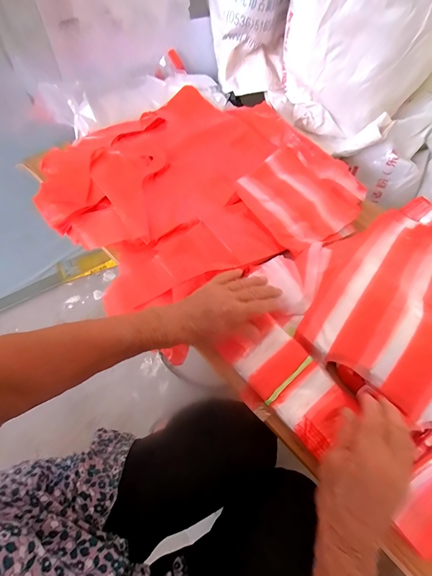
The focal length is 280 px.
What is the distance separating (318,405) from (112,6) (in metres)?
0.786

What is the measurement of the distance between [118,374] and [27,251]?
458mm

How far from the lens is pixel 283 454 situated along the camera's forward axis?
529 mm

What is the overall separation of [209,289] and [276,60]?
657 millimetres

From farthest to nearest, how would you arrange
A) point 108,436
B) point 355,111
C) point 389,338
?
point 355,111 > point 108,436 > point 389,338

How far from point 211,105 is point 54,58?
316mm

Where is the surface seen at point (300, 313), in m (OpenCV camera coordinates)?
(0.121, 0.036, 0.402)

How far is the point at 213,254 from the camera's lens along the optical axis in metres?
0.441

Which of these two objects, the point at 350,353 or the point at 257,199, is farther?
the point at 257,199

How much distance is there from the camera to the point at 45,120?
57.1 cm

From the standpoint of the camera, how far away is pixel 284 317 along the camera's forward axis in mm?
409

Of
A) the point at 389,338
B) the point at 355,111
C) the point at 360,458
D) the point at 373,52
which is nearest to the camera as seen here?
the point at 360,458

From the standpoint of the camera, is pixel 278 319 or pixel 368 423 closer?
pixel 368 423

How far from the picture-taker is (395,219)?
1.644ft

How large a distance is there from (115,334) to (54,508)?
0.200 metres

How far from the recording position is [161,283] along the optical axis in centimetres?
42.2

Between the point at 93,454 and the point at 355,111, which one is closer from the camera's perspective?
the point at 93,454

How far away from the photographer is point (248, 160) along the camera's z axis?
1.854 feet

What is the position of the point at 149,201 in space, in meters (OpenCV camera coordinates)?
(-0.117, -0.150, 0.492)

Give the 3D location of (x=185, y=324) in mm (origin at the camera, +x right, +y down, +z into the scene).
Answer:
(-34, 42, 318)

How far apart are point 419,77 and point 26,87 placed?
817 millimetres

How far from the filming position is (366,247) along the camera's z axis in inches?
18.07

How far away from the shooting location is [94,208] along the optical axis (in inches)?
20.43
